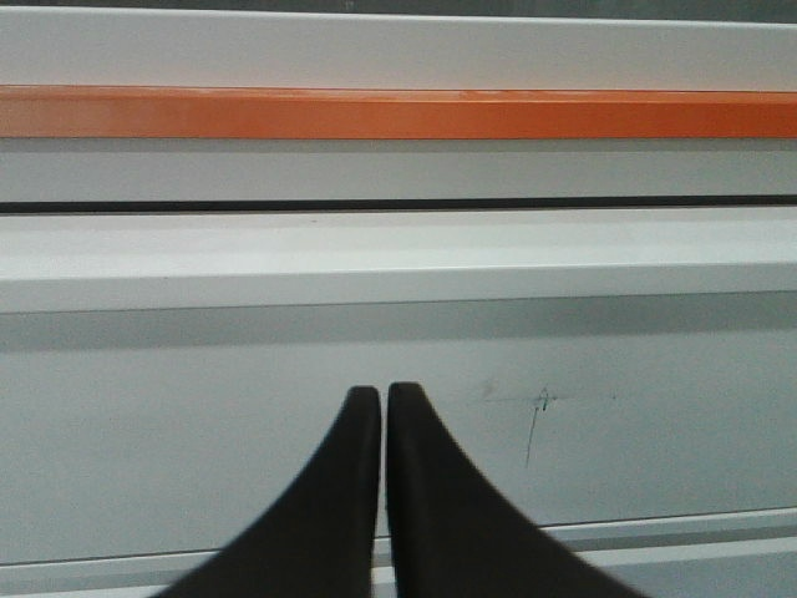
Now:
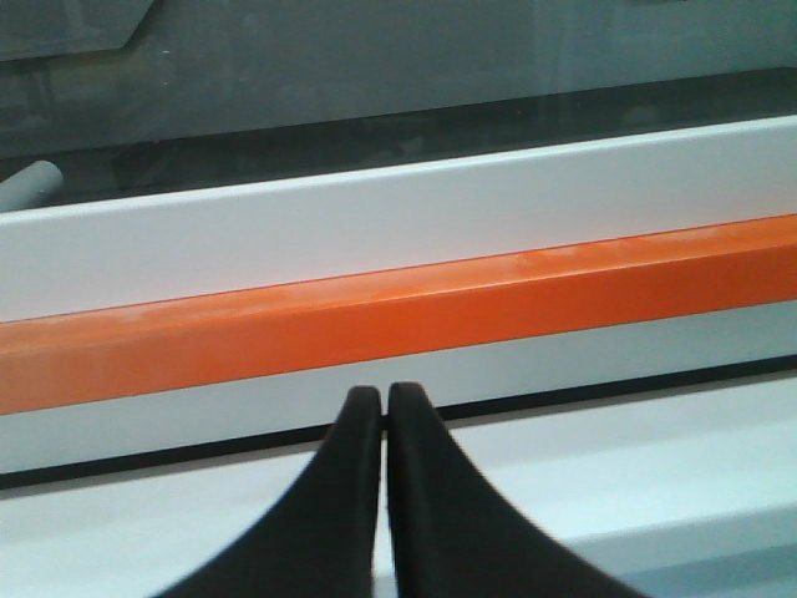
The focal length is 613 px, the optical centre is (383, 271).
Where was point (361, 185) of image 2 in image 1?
[372, 18]
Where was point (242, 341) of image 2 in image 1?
[282, 111]
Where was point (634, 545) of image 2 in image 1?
[515, 273]
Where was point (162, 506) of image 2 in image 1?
[212, 226]
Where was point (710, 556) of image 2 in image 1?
[563, 290]
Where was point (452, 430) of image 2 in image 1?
[411, 211]
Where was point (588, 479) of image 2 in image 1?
[494, 240]
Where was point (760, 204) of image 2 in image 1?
[633, 78]
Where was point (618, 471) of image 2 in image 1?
[514, 238]
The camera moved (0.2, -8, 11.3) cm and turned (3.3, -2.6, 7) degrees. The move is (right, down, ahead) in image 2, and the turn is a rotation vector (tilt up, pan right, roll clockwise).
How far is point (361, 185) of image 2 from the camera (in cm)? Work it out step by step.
In image 1: (372, 18)
Lens distortion: small
With the camera's turn undone = (372, 18) rotated by (-3.3, 2.6, -7) degrees = (372, 60)
Shift in y = 60 − 185 = -125 px
Pixels from centre = 60 − 271 = -211 px
Depth = (focal length × move down − pixels from centre × move ahead) / shift = (613 × (-8) − (-211) × 11.3) / (-125) = (-4904 − (-2384.3)) / (-125) = -2519.7 / (-125) = 20.2 cm
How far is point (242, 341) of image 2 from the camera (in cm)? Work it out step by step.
In image 1: (282, 111)
Lens distortion: small
With the camera's turn undone = (282, 111) rotated by (-3.3, 2.6, -7) degrees = (295, 161)
Shift in y = 161 − 341 = -180 px
Pixels from centre = 161 − 271 = -110 px
Depth = (focal length × move down − pixels from centre × move ahead) / shift = (613 × (-8) − (-110) × 11.3) / (-180) = (-4904 − (-1243)) / (-180) = -3661 / (-180) = 20.3 cm
